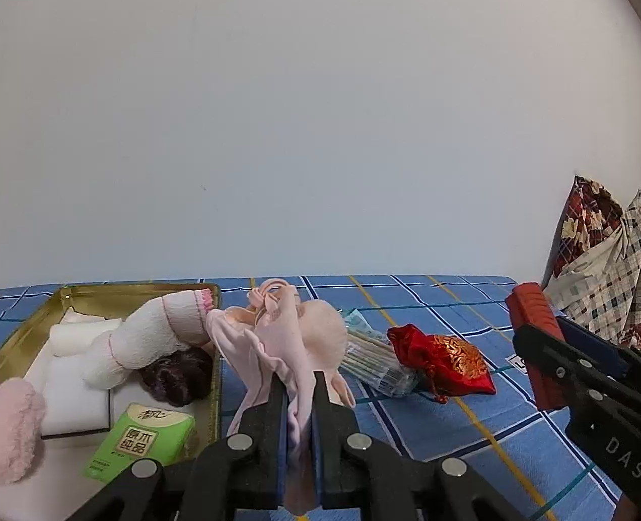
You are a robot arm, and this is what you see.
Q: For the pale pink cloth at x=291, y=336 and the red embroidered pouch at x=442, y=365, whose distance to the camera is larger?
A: The red embroidered pouch, it's more distant.
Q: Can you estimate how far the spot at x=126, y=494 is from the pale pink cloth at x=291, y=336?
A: About 8.4 cm, straight-line.
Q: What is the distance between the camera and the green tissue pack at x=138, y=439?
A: About 12.7 cm.
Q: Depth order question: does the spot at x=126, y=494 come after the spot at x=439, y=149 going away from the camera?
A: no
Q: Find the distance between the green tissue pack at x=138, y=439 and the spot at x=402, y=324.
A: They're about 31.5 cm apart.
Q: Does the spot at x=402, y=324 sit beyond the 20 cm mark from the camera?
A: yes
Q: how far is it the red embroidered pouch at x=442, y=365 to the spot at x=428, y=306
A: Around 20.3 cm, point to point.
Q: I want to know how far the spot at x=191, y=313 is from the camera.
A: Looks like 18.0 cm.
